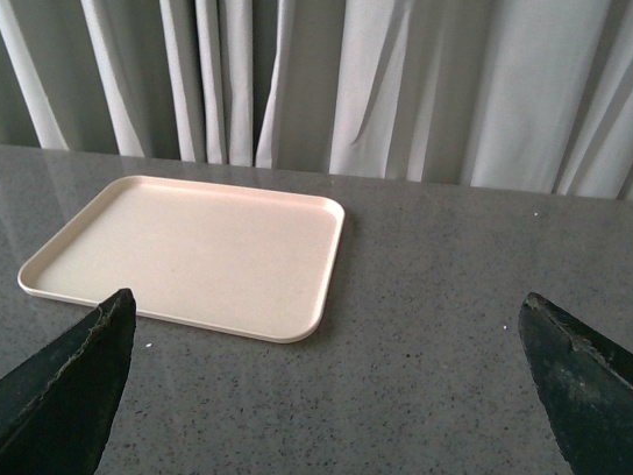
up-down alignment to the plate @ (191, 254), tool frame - 22.8 cm down
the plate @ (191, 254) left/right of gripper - Left
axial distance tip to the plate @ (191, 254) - 32.5 cm
